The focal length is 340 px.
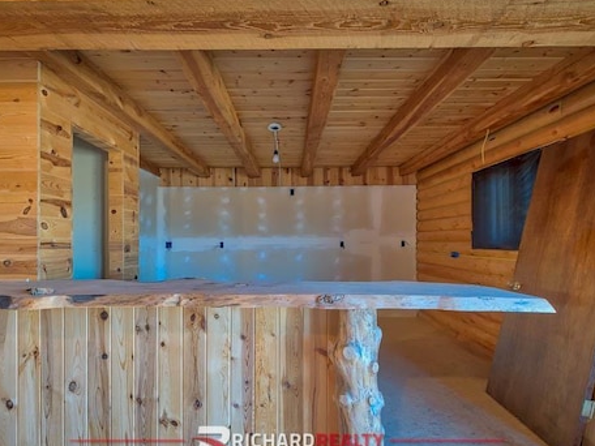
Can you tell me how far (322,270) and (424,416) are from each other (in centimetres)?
306

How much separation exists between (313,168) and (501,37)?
4.02m

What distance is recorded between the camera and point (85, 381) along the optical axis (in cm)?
175

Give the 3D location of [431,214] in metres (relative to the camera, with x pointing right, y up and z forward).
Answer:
(1.94, 0.11, 5.03)

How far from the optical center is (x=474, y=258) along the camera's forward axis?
12.6ft

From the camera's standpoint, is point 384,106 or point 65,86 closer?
point 65,86

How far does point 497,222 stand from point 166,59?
326 cm

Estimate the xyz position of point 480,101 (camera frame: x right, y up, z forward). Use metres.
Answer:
(1.47, 0.98, 2.84)

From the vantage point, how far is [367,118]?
3216mm

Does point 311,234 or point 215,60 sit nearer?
point 215,60

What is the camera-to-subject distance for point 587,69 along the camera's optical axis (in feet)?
6.89

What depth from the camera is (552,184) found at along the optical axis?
2663 mm

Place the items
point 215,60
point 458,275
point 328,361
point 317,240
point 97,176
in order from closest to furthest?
point 328,361, point 215,60, point 97,176, point 458,275, point 317,240

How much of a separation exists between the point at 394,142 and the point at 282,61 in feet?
7.02

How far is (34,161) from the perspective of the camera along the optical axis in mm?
1795

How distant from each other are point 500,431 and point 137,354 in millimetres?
2334

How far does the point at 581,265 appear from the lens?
2.22 meters

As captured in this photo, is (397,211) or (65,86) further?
(397,211)

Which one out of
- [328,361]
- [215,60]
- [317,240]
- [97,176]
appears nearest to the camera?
[328,361]

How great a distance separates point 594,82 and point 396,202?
3.24 meters

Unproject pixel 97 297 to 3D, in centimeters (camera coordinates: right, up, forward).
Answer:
(-77, -29, 127)

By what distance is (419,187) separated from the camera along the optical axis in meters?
5.45

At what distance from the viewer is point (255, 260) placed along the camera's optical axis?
5.33 metres
